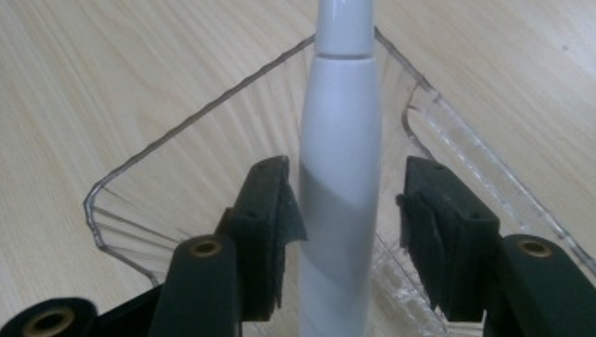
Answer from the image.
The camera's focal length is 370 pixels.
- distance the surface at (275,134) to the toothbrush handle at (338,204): 0.135 metres.
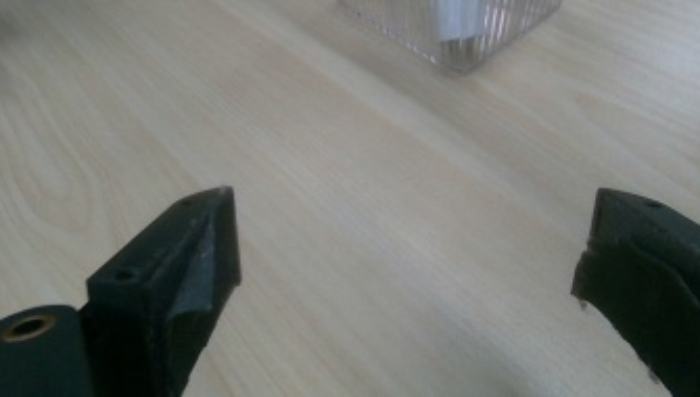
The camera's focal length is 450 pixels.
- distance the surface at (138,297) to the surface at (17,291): 0.160 metres.
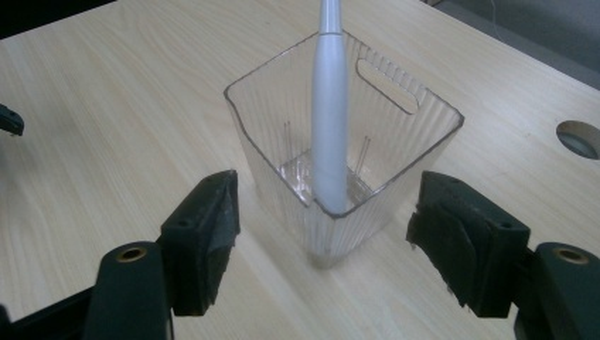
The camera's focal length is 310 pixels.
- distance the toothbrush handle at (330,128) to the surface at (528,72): 0.312 metres.
